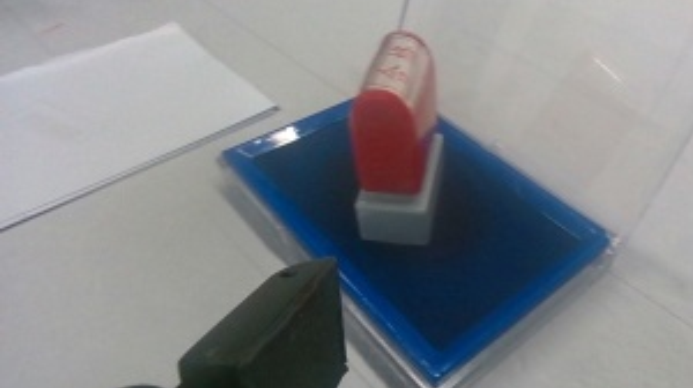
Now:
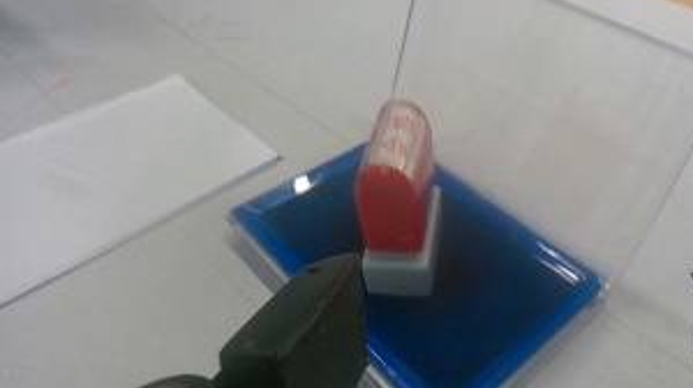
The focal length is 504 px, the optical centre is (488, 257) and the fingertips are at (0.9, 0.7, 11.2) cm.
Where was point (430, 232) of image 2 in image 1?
[430, 177]
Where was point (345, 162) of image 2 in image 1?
[344, 110]
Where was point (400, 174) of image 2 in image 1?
[400, 102]
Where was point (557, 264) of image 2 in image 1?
[563, 220]
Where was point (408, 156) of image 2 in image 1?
[409, 86]
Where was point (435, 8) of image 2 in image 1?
out of view
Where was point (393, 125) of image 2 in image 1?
[394, 54]
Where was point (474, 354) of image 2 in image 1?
[472, 305]
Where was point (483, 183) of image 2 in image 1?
[487, 137]
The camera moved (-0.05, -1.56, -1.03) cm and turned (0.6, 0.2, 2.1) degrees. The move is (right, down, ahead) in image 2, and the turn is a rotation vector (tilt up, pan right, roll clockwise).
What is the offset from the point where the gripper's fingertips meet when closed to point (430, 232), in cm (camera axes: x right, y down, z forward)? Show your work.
Match in image 1: (430, 177)
Lens distortion: small
Without the rotation = (430, 177) rotated by (-0.6, -0.2, -2.1) degrees = (426, 185)
Parallax in y = 185 - 232 = -47 px
Pixels from centre = 185 - 257 = -72 px
Depth = (focal length * move down - pixels from centre * move ahead) / parallax = (504 * (-1.56) - (-72) * (-1.03)) / (-47) = (-786.24 - 74.16) / (-47) = -860.4 / (-47) = 18.3 cm
Right of the camera = (x - centre x) * depth / focal length = (430 - 488) * 18.3 / 504 = -2.1 cm
Down from the camera = (y - centre y) * depth / focal length = (232 - 257) * 18.3 / 504 = -0.9 cm
From the fingertips = (right, down, depth) - fingertips = (-2.1, -0.9, 18.3) - (0.9, 0.7, 11.2) = (-3.0, -1.6, 7.1) cm
Would closing now pinch that exact spot? no
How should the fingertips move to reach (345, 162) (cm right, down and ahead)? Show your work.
Match in image 1: (344, 110)
Lens distortion: small
Without the rotation = (344, 110) rotated by (-0.6, -0.2, -2.1) degrees = (337, 121)
Parallax in y = 121 - 162 = -41 px
Pixels from centre = 121 - 257 = -136 px
Depth = (focal length * move down - pixels from centre * move ahead) / parallax = (504 * (-1.56) - (-136) * (-1.03)) / (-41) = (-786.24 - 140.08) / (-41) = -926.32 / (-41) = 22.6 cm
Right of the camera = (x - centre x) * depth / focal length = (345 - 488) * 22.6 / 504 = -6.4 cm
Down from the camera = (y - centre y) * depth / focal length = (162 - 257) * 22.6 / 504 = -4.3 cm
From the fingertips = (right, down, depth) - fingertips = (-6.4, -4.3, 22.6) - (0.9, 0.7, 11.2) = (-7.3, -5.0, 11.4) cm
Would closing now pinch that exact spot? no
